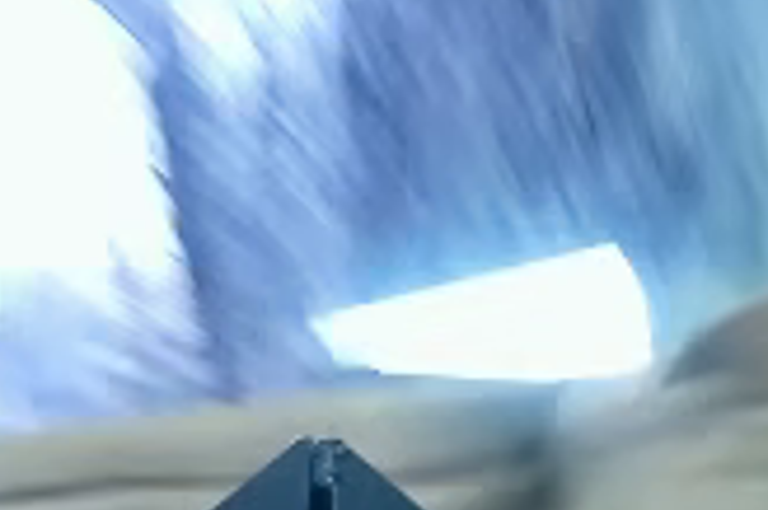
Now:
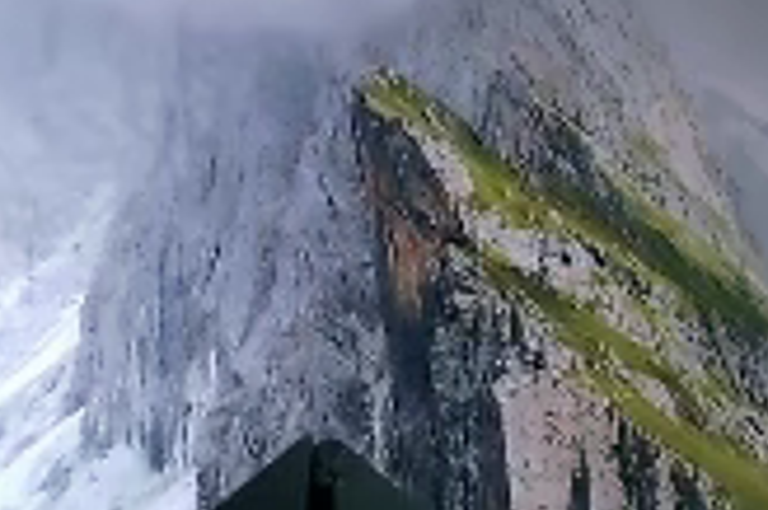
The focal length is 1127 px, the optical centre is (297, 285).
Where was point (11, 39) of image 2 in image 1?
out of view
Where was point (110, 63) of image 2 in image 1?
out of view
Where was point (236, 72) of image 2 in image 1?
out of view
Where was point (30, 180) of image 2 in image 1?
out of view
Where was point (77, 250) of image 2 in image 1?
out of view
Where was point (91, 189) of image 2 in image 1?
out of view
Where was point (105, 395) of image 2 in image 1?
out of view
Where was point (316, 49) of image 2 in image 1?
out of view
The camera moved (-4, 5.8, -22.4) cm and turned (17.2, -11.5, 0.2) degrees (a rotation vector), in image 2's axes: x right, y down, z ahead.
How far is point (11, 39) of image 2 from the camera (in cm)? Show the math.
In image 1: out of view, so can't triangulate
Depth ≈ 52.2 cm
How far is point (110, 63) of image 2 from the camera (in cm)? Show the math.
In image 1: out of view, so can't triangulate
Depth ≈ 54.0 cm
